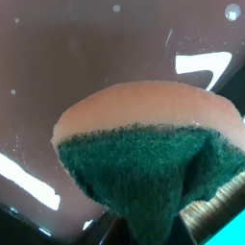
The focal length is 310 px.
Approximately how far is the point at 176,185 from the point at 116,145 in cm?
1.6

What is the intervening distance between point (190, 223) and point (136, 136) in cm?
17.6

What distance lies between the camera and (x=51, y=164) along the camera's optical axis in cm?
20.9

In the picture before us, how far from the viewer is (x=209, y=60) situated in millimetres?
181

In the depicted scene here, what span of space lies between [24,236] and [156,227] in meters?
0.17

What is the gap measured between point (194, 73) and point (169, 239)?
5.17 inches

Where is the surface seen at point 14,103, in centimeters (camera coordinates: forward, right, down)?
(19.6, -6.6, -1.2)

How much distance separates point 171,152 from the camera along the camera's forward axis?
2.66 inches

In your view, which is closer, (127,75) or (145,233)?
(145,233)

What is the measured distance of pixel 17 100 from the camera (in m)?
0.20

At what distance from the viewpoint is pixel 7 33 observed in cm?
18.3

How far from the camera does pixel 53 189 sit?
214 mm

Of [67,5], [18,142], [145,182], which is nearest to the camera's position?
[145,182]

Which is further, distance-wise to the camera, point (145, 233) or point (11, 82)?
point (11, 82)

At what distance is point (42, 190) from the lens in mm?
215

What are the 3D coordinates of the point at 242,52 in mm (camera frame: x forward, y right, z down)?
(178, 71, -42)

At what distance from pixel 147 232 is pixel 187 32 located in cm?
13.4

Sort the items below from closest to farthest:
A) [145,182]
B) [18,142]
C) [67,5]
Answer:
[145,182], [67,5], [18,142]

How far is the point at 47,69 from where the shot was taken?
7.42 inches

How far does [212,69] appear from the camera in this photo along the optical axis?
0.18m

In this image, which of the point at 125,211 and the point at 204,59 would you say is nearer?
the point at 125,211

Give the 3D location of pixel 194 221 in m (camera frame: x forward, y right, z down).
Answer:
(0.221, 0.052, 0.070)

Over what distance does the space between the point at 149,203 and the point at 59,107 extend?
136 mm
